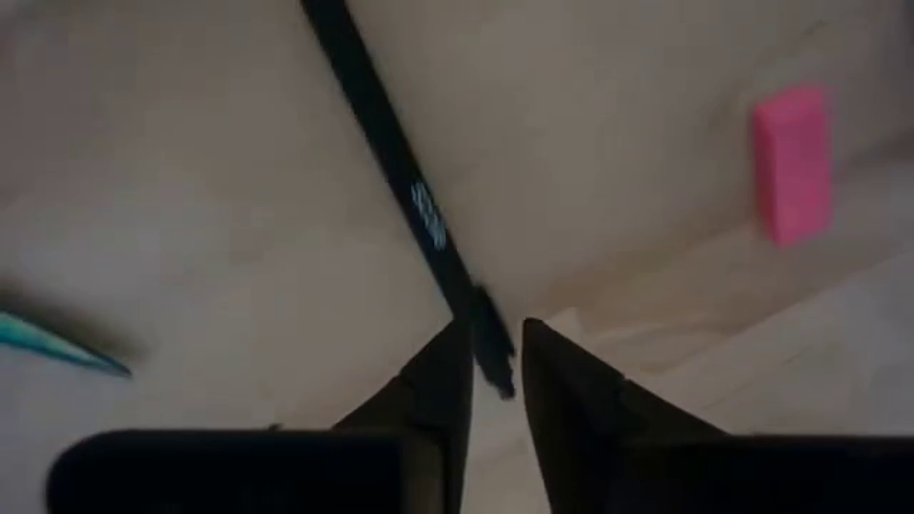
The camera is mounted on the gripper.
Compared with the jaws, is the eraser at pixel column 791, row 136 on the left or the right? right
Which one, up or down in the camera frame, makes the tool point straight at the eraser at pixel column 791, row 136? up
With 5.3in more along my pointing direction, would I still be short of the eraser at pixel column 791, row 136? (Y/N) N
